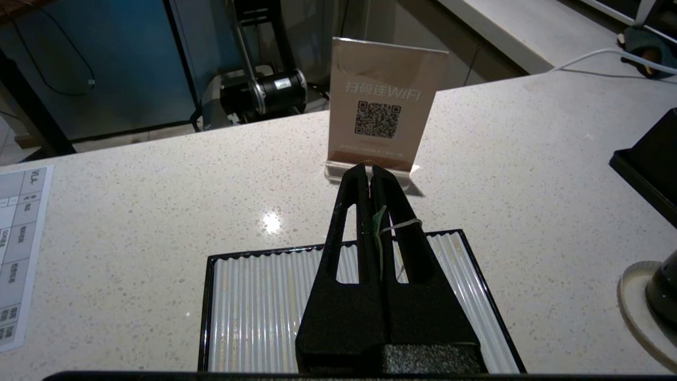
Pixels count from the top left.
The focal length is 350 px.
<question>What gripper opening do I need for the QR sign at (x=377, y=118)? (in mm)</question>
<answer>44</answer>
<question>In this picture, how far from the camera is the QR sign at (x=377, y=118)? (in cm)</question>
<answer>35.7</answer>
